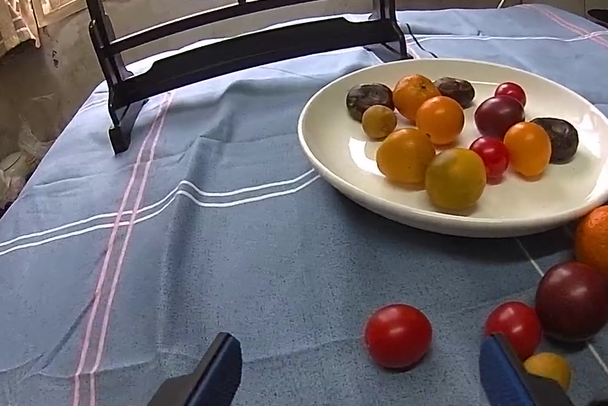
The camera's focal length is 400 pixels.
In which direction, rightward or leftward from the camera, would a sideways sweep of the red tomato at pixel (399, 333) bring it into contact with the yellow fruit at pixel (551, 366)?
Rightward
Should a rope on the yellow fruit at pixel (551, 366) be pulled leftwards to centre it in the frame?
Yes
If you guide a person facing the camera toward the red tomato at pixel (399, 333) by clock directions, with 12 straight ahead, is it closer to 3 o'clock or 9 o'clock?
9 o'clock
